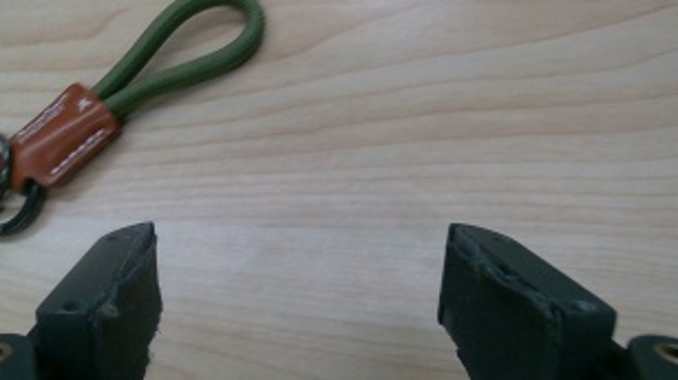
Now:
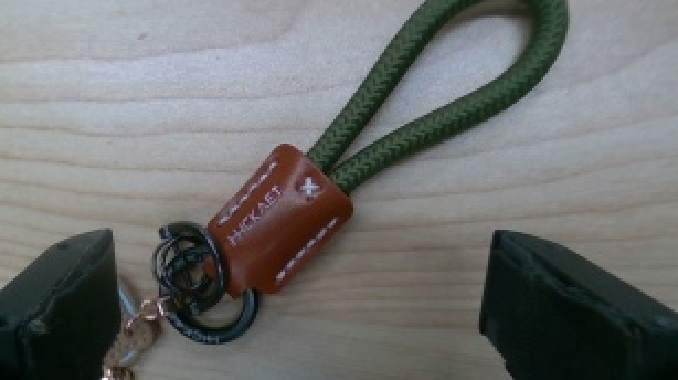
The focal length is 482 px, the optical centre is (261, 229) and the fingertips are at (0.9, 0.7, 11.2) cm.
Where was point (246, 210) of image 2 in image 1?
[38, 125]
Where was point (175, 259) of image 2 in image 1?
out of view
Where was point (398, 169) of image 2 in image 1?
[159, 109]
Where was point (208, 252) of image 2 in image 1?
[3, 153]
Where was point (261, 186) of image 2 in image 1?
[54, 110]
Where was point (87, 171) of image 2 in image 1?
out of view
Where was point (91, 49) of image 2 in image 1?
out of view
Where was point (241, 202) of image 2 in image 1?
[37, 121]
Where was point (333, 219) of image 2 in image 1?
[100, 130]
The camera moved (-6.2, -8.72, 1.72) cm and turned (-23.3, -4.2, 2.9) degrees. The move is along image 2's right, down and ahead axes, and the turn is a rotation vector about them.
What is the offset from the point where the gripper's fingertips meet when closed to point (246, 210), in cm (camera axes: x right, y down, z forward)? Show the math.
Match in image 1: (38, 125)
Lens distortion: small
Corrected for the turn = (38, 125) rotated by (23.3, 4.2, -2.9) degrees = (32, -92)
Shift in y = -92 - 210 = -302 px
Pixels from centre = -92 - 229 = -321 px
Depth = (focal length × move down - pixels from centre × move ahead) / shift = (482 × (-8.72) - (-321) × 1.72) / (-302) = (-4203.04 - (-552.12)) / (-302) = -3650.92 / (-302) = 12.1 cm
Right of the camera = (x - centre x) × depth / focal length = (246 - 261) × 12.1 / 482 = -0.4 cm
Down from the camera = (y - centre y) × depth / focal length = (210 - 229) × 12.1 / 482 = -0.5 cm
From the fingertips = (right, down, depth) - fingertips = (-0.4, -0.5, 12.1) - (0.9, 0.7, 11.2) = (-1.3, -1.2, 0.9) cm
Between the fingers? maybe
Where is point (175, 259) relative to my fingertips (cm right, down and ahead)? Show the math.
Match in image 1: out of view, so can't triangulate
Depth ≈ 12.6 cm
Right of the camera = (x - centre x) × depth / focal length = (175 - 261) × 12.6 / 482 = -2.2 cm
Down from the camera = (y - centre y) × depth / focal length = (259 - 229) × 12.6 / 482 = 0.8 cm
From the fingertips = (right, down, depth) - fingertips = (-2.2, 0.8, 12.6) - (0.9, 0.7, 11.2) = (-3.1, 0.1, 1.4) cm
Between the fingers? maybe
